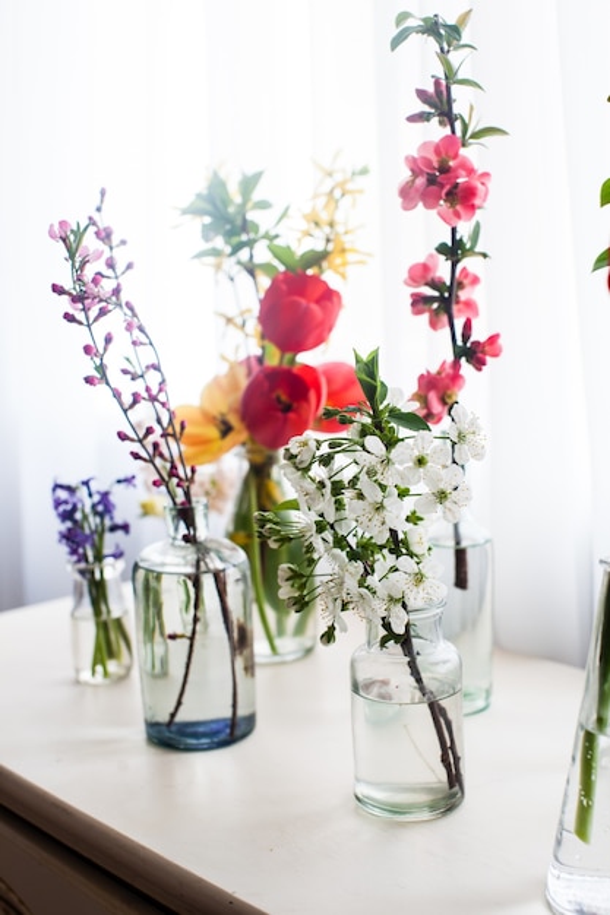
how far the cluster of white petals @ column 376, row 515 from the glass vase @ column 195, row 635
20.2 cm
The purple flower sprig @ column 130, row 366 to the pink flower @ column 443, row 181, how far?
20.7 cm
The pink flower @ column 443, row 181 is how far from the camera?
88.6 cm
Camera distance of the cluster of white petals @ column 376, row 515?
79.5 cm
